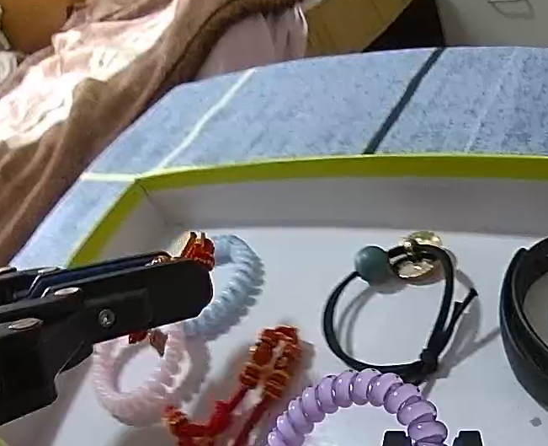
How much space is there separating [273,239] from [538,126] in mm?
131

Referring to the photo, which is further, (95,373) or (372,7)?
(372,7)

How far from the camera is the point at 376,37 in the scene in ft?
3.627

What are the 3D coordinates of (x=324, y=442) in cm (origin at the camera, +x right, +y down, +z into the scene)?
(1.3, 6.6, 14.8)

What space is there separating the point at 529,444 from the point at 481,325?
0.044m

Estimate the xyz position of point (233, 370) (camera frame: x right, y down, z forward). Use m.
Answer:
(-0.016, 0.053, 0.187)

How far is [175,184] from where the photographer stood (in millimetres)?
262

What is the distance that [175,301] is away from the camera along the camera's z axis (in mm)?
158

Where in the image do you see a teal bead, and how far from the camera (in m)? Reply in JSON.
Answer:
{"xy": [373, 265], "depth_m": 0.181}

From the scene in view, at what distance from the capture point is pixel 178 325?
19.7cm

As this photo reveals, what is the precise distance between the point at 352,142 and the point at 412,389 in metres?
0.170

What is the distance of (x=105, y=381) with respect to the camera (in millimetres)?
207

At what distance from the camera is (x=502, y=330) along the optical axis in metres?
0.135

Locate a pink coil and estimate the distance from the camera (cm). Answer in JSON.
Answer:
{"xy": [135, 385], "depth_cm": 20.6}

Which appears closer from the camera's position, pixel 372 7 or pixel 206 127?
pixel 206 127

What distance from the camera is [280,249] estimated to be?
0.225 m

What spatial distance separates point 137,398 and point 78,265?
8.6cm

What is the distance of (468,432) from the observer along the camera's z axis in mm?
100

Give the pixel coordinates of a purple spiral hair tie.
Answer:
(338, 401)

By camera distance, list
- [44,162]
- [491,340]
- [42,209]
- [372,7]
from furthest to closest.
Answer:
[372,7] > [44,162] > [42,209] > [491,340]
